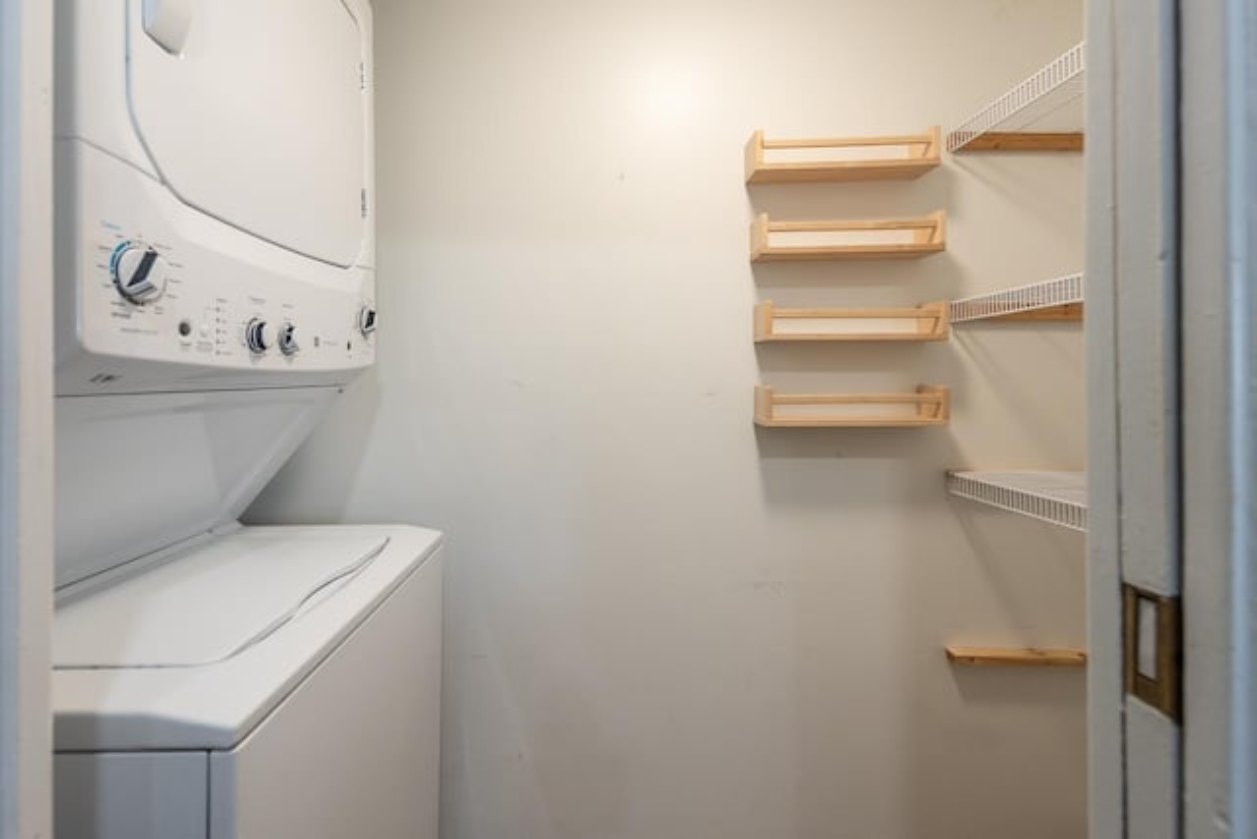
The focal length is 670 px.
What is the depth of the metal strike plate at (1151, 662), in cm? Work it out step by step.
Edges: (1124, 584), (1180, 723)
Actual size ~ 10.6 cm
Size in the image = sqrt((1180 - 1124)**2 + (723 - 584)**2) = 150 px
Distance from the camera = focal length * actual size / size in the image = 670 * 10.6 / 150 = 47.3 cm
